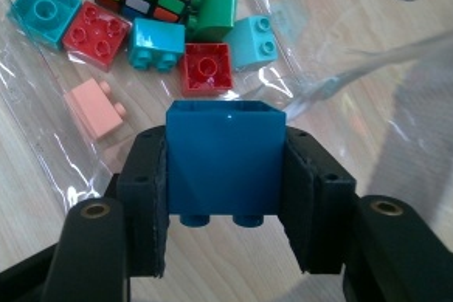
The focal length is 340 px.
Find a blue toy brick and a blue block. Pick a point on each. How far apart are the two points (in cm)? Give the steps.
Blue toy brick: pixel (47, 6), depth ~ 20.4 cm
Blue block: pixel (155, 45), depth ~ 20.3 cm
Gap across the image ~ 7.1 cm
Depth gap = 20.4 - 20.3 = 0.1 cm
Distance = sqrt(gap across the image**2 + depth gap**2) = sqrt(7.1**2 + 0.1**2) = 7.1 cm
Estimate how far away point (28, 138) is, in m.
0.211
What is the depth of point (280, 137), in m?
0.088
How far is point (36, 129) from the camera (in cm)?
21.3
